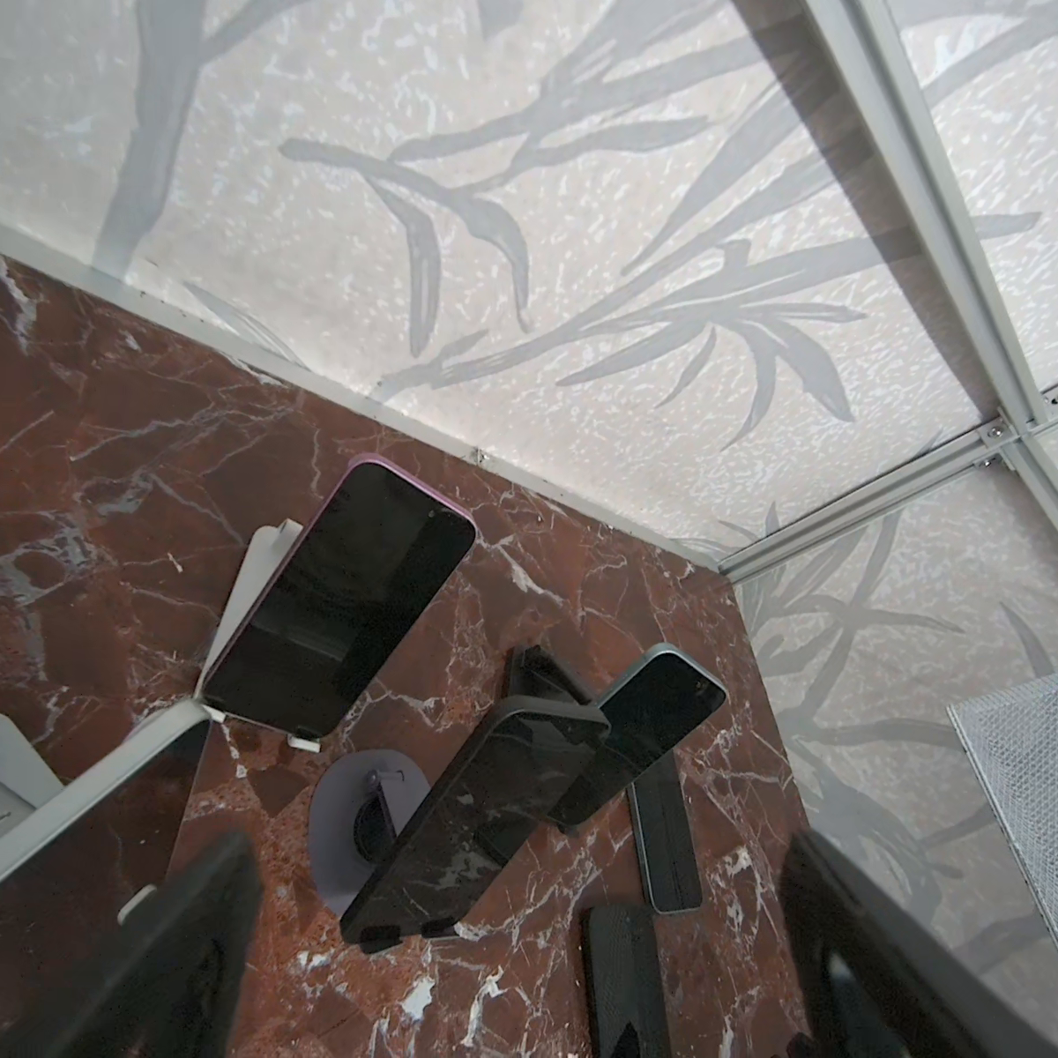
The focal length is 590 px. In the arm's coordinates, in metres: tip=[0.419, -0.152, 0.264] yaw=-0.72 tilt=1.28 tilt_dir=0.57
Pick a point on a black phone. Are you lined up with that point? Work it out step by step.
Black phone: pixel (661, 699)
Spot straight below the gripper: (87, 995)
Error right in the image ≈ 0.231 m
Error up in the image ≈ 0.141 m
Image right, in the arm's axes = (cos(yaw), sin(yaw)) = (cos(-0.72), sin(-0.72)) = (0.752, -0.659)
Image up, in the arm's axes = (-sin(yaw), cos(yaw)) = (0.659, 0.752)
Move = error right · image right + error up · image up = 0.231 · (0.752, -0.659) + 0.141 · (0.659, 0.752) = (0.267, -0.046) m
Goal = tip + move = (0.419, -0.152) + (0.267, -0.046) = (0.686, -0.198) m
Length of the move = √(0.267² + (-0.046)²) = 0.271 m
Lined up (within 0.02 m)? 0.271 ≥ 0.02, so no
